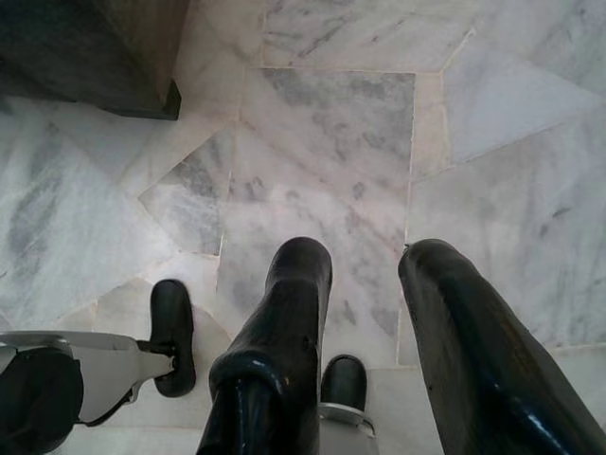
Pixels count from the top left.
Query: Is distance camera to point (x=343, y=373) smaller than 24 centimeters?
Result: no
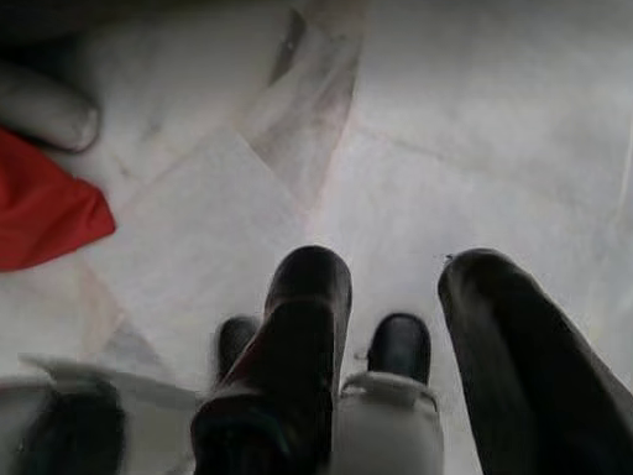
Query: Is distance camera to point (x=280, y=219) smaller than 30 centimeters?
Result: no
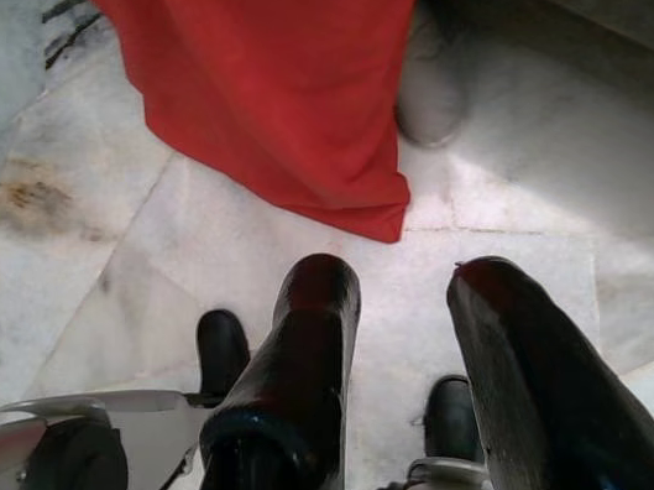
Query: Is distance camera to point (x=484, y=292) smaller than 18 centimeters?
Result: yes
